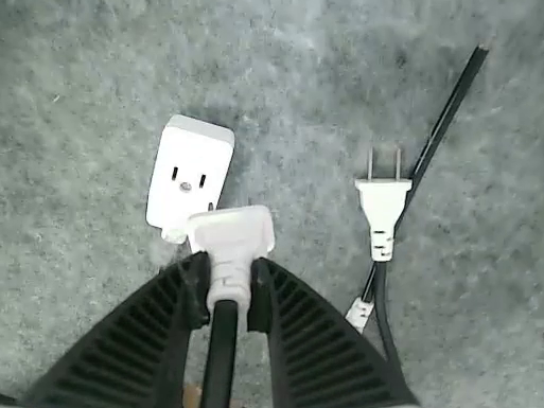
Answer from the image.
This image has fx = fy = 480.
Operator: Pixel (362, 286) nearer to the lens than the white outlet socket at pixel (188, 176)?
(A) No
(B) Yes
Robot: A
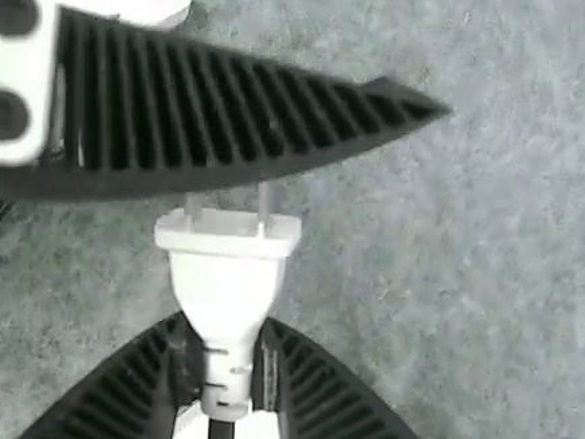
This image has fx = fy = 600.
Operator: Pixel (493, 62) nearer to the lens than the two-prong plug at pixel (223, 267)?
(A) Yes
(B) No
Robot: B
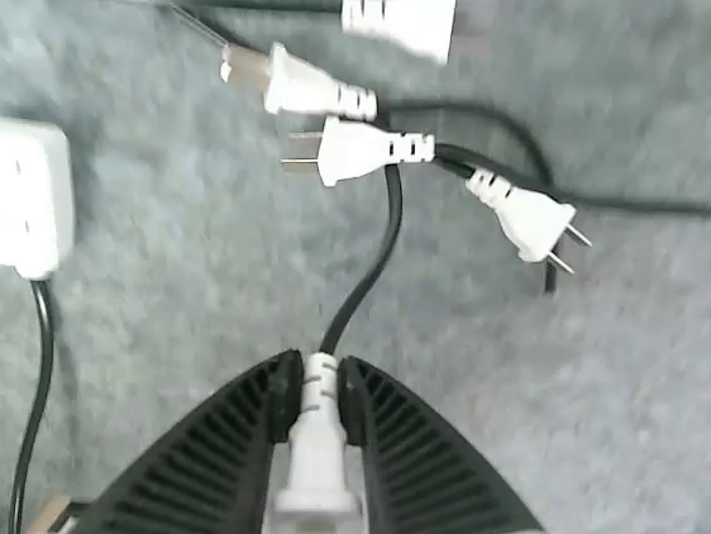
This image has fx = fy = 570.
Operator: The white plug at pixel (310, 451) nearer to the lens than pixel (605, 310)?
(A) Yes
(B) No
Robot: A
